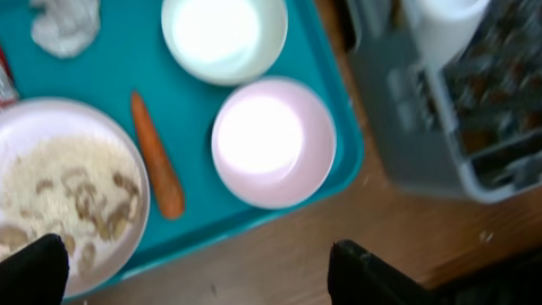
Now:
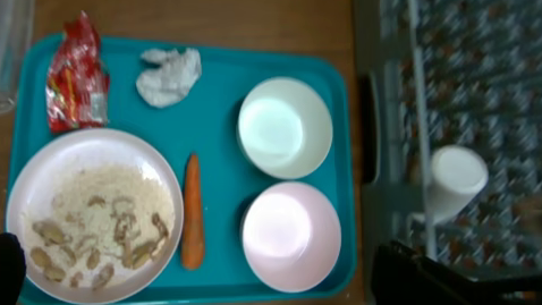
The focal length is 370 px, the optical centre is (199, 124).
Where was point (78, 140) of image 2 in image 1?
out of view
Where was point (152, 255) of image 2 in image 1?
[129, 218]
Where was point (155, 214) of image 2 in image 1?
[116, 175]
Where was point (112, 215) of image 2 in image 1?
[68, 194]
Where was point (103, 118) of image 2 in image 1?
[13, 93]
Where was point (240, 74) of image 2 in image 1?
out of view
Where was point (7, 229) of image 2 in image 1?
out of view
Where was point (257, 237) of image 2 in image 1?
[237, 157]
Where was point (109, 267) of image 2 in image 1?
[89, 246]
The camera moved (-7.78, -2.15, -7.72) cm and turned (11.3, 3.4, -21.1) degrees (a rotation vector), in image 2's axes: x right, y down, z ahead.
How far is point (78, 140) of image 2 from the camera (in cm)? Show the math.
In image 1: out of view, so can't triangulate
Depth ≈ 40.6 cm
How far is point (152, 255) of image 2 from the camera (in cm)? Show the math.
In image 1: (129, 218)
Lens distortion: small
With the camera's turn undone = (129, 218) rotated by (-11.3, -3.4, 21.1) degrees = (55, 262)
Disparity in x = 55 - 152 = -97 px
Pixels from centre = 55 - 199 = -144 px
Depth = (focal length × move right - pixels from centre × move ahead) / disparity = (370 × (-7.78) - (-144) × (-7.72)) / (-97) = (-2878.6 - 1111.68) / (-97) = -3990.28 / (-97) = 41.1 cm
